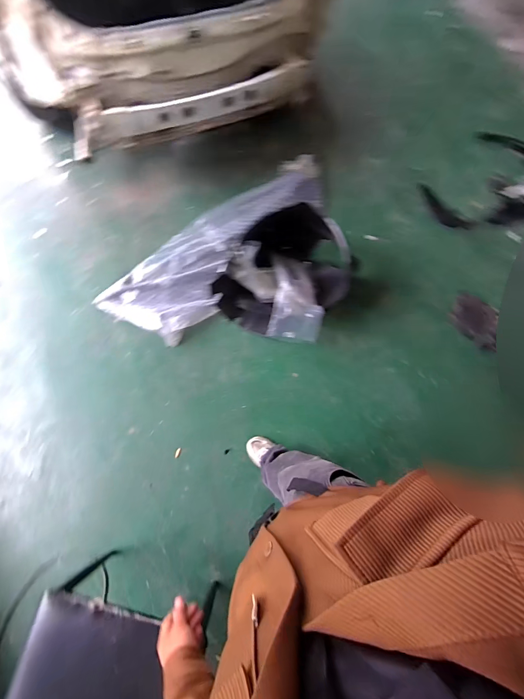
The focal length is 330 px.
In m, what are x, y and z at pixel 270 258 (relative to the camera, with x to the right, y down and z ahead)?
(0.038, -0.427, 1.558)

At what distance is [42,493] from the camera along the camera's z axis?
4.657 ft

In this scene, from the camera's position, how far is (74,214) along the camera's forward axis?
183.4 cm

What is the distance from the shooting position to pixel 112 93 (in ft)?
4.728

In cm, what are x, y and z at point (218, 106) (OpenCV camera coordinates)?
(-19.7, -109.1, 150.0)

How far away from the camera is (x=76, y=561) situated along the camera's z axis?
4.266ft

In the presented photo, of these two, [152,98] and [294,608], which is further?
[152,98]

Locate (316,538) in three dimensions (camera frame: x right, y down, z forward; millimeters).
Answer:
(55, 191, 338)

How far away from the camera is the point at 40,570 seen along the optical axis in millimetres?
1308

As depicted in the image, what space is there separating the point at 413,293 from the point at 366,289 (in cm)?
21.2

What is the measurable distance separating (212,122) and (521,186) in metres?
1.654

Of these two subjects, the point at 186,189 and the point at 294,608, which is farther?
the point at 186,189

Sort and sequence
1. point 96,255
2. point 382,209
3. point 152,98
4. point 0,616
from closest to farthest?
point 0,616 → point 152,98 → point 96,255 → point 382,209

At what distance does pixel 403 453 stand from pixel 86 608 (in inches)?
49.09

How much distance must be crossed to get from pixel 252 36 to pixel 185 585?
2236 millimetres

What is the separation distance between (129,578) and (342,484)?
1.125 m

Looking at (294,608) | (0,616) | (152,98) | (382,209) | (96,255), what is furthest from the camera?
(382,209)

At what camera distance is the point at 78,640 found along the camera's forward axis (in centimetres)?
88.4

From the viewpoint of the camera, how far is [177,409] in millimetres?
1534

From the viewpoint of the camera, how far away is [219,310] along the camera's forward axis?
1613mm

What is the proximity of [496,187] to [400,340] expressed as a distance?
1.122 meters

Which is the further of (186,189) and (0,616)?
(186,189)

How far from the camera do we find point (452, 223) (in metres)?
1.883
